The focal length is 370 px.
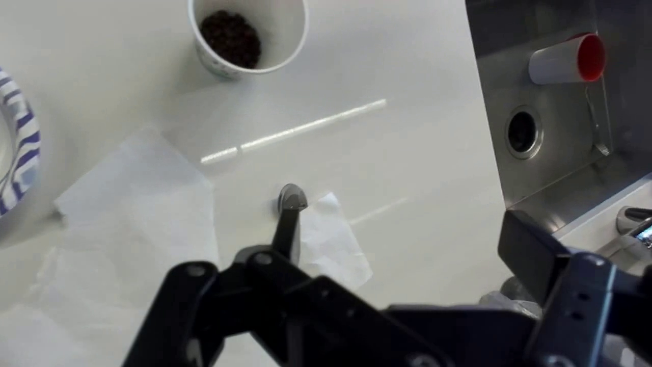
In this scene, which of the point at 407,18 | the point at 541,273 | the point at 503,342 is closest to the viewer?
the point at 503,342

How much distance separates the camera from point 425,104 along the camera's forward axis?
0.484 m

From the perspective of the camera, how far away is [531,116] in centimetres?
135.8

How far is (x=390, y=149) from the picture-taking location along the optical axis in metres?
0.469

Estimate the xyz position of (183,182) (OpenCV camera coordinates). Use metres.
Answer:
(-0.144, -0.002, 0.371)

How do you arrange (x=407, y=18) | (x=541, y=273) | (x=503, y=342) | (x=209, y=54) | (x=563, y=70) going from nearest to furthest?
(x=503, y=342), (x=541, y=273), (x=209, y=54), (x=407, y=18), (x=563, y=70)

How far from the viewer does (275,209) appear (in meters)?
0.414

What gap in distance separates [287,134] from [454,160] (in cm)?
24.1

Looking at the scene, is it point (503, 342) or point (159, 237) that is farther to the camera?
point (159, 237)

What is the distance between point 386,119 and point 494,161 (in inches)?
7.57

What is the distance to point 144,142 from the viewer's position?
1.163 feet

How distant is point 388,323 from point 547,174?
1.536 m

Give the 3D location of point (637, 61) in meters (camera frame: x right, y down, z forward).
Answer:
(1.207, -0.478, 1.461)

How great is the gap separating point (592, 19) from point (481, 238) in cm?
138.1

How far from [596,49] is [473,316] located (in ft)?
5.040

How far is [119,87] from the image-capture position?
34.3cm

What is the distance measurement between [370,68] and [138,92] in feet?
0.829

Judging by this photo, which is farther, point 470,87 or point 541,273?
point 470,87

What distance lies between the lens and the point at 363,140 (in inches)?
17.82

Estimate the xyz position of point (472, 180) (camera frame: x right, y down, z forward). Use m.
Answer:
(0.204, -0.006, 0.530)

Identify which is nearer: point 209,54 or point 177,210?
point 209,54

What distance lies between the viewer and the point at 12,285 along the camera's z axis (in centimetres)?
32.3

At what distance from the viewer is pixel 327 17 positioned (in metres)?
0.418
